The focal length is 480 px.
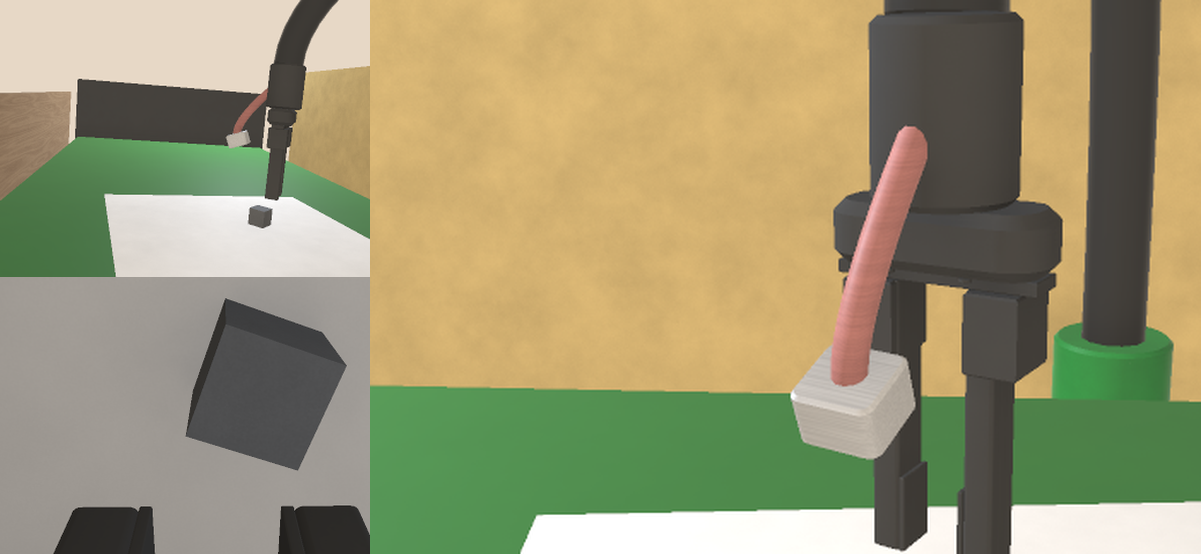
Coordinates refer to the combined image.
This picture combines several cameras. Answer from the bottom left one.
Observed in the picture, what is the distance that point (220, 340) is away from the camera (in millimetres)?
108

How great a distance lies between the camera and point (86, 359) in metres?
0.145

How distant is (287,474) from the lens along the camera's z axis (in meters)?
0.157

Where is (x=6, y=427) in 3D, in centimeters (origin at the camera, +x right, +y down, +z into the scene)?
(-5.5, 0.4, 15.7)

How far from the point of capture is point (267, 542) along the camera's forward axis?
169mm

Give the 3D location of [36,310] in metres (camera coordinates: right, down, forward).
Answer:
(-0.042, -0.030, 0.140)

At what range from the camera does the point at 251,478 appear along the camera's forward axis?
0.158 metres

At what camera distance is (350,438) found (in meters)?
0.149

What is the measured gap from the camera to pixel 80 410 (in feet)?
0.499

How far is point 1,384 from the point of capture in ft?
0.493

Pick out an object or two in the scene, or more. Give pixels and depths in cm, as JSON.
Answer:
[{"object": "block", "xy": [263, 385], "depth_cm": 11.2}]
